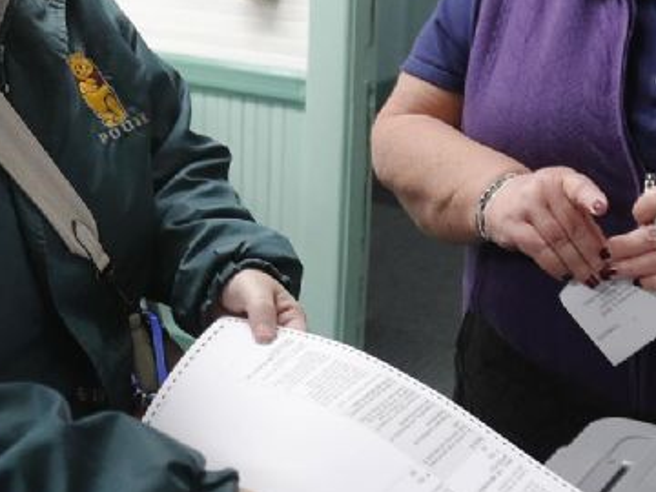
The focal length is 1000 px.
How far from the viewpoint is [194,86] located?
121 inches

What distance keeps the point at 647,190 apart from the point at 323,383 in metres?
0.42

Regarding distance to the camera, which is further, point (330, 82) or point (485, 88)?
point (330, 82)

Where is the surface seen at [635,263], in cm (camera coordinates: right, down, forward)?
(32, 2, 101)

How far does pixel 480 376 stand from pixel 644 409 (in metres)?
0.23

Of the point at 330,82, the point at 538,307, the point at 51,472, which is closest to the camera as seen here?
the point at 51,472

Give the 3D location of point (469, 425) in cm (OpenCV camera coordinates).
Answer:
(13, 16, 88)

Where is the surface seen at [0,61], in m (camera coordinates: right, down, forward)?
(-0.33, -0.19, 1.05)

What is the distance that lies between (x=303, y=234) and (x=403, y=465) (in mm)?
2121

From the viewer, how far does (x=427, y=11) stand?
5450 mm

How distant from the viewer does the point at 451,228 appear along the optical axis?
3.98ft

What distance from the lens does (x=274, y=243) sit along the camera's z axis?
4.03ft

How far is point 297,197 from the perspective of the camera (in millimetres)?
2963

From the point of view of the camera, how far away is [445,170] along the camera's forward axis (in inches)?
47.4

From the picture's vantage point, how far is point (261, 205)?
121 inches

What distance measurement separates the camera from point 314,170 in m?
2.85

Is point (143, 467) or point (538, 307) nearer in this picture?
point (143, 467)

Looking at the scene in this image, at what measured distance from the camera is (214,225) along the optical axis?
1.23 metres

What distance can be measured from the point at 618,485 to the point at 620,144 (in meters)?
0.40

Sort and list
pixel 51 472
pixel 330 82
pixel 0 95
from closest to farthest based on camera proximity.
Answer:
1. pixel 51 472
2. pixel 0 95
3. pixel 330 82

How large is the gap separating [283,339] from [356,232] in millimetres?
1877

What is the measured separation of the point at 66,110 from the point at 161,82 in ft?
0.66
